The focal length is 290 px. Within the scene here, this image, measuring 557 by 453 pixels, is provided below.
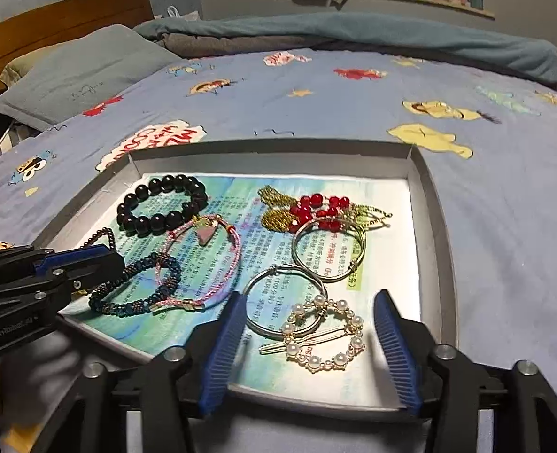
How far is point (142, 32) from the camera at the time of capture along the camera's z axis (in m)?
1.039

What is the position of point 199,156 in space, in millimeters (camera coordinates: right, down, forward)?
(-77, -67, 268)

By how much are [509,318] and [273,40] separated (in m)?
1.099

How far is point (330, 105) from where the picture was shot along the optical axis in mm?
404

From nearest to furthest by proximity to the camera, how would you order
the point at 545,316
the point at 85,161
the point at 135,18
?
the point at 545,316, the point at 85,161, the point at 135,18

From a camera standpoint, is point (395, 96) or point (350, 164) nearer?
point (350, 164)

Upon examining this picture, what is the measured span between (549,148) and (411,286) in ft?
1.138

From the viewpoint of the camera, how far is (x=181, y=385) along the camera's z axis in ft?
0.221

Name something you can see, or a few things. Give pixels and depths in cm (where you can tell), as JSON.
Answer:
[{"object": "pillow", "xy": [85, 70], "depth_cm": 70.2}, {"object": "pink cord bracelet", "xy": [234, 264]}, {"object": "pearl hair clip", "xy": [343, 359], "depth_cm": 12.1}, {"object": "rumpled blanket", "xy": [357, 32], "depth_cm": 83.5}]

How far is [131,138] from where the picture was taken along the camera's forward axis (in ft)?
1.309

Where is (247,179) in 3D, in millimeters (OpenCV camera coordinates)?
(-28, -42, 257)

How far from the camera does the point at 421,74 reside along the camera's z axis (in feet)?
1.891

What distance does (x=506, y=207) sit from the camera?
0.598ft

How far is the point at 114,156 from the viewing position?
361 millimetres

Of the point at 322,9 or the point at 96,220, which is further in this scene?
the point at 322,9

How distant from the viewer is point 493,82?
531 millimetres

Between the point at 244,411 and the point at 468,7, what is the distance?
243.1cm

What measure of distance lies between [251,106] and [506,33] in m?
2.211
